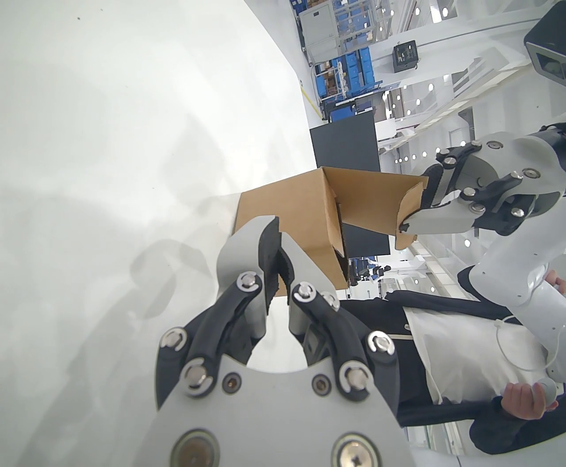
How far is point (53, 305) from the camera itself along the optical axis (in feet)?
0.232

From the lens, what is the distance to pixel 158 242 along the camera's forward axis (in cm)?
11.6

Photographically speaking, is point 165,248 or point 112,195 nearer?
point 112,195

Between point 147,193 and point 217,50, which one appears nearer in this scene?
point 147,193

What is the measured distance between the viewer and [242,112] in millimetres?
233

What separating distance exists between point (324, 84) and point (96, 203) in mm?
7827

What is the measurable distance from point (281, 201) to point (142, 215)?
0.346 ft

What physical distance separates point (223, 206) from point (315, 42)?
21.568ft

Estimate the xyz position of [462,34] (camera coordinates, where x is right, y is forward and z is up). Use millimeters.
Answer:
(5267, 5173, 5707)

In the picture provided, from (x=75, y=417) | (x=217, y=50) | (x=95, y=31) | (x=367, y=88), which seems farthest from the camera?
(x=367, y=88)

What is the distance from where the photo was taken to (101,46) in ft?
0.319

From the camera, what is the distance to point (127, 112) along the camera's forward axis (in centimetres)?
10.8

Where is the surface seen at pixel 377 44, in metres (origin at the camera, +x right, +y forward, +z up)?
(2.952, 5.739, 5.572)

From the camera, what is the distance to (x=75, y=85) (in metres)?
0.085

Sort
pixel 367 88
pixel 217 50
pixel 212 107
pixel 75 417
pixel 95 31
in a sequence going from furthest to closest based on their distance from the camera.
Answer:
pixel 367 88 > pixel 217 50 > pixel 212 107 > pixel 95 31 > pixel 75 417

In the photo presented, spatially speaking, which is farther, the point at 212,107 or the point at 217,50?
the point at 217,50

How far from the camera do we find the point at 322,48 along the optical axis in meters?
5.011

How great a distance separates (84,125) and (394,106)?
878.9 centimetres

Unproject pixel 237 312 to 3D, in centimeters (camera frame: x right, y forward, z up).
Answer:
(-1.4, 7.4, -2.7)

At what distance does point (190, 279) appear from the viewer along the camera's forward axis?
13.2 cm

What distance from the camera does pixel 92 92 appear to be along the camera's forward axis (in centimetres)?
9.2

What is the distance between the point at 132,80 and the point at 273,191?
122 millimetres

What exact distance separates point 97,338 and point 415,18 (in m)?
9.090
